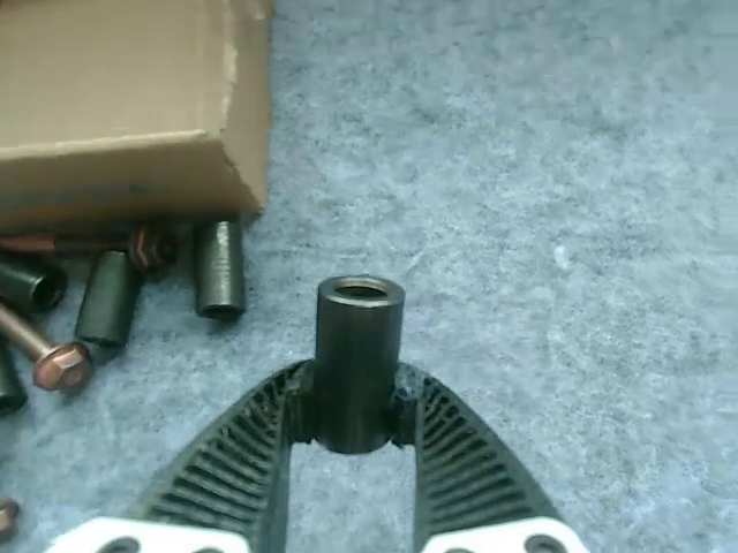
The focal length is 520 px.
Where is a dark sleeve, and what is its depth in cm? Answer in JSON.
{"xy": [359, 358], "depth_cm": 10.4}
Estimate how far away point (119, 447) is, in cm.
19.0
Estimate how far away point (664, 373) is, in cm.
18.1
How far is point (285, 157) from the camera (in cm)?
22.4
